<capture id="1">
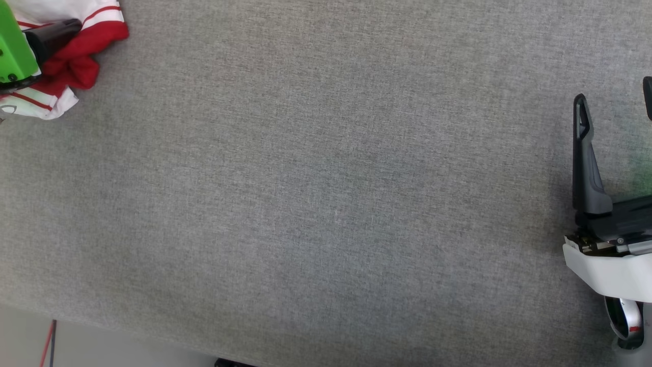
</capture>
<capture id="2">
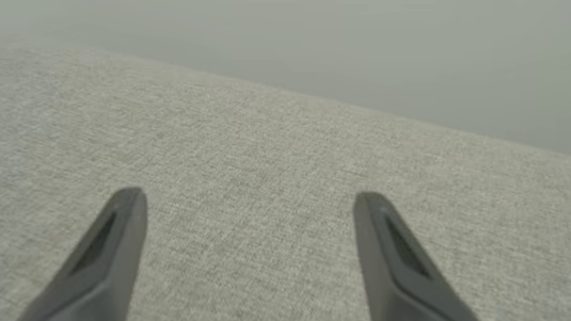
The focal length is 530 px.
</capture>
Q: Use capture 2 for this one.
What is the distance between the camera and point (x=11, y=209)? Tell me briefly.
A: Seen from the camera, point (x=11, y=209) lies at a depth of 6.4 inches.
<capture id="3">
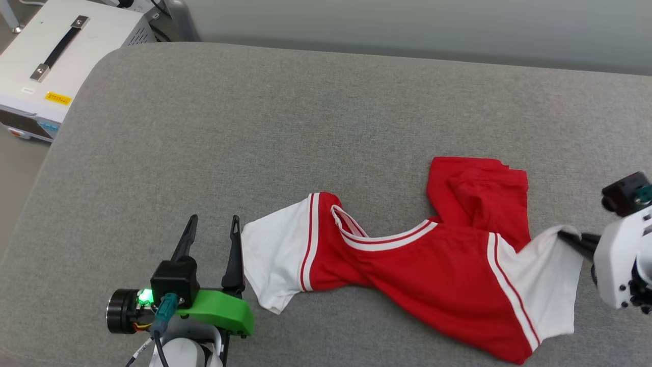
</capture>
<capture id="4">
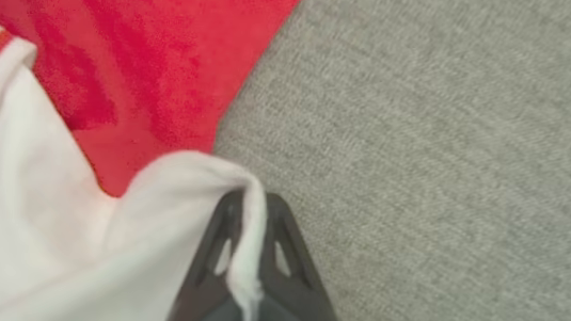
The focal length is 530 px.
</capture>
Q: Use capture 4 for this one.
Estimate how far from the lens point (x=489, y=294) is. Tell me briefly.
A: The range from the camera to point (x=489, y=294) is 5.4 inches.
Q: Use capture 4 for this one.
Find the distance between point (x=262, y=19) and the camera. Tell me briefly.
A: Measured from the camera, point (x=262, y=19) is 5.3 inches away.
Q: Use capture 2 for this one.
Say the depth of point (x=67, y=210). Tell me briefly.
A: Relative to the camera, point (x=67, y=210) sits at a depth of 6.5 inches.
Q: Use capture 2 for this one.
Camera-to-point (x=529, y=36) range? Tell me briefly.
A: The distance from the camera to point (x=529, y=36) is 17.4 inches.
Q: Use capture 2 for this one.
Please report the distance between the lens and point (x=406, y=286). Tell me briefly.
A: Measured from the camera, point (x=406, y=286) is 3.3 inches away.
